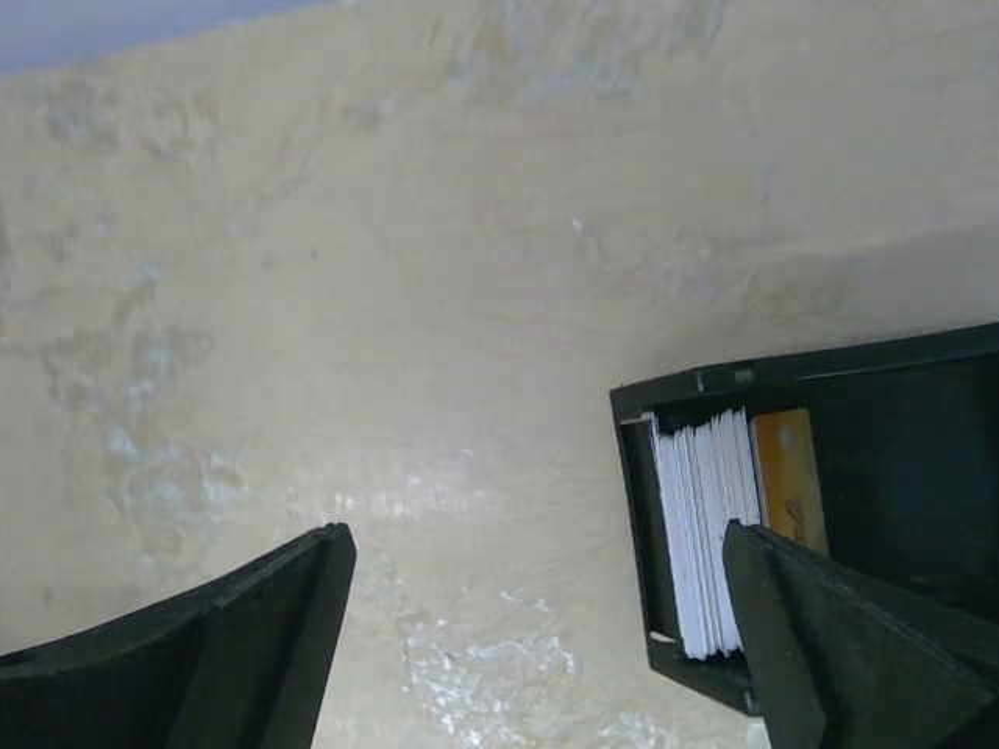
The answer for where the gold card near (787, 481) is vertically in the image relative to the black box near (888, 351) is down.
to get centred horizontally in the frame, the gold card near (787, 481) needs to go left.
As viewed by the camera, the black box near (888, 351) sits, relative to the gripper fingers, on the right.
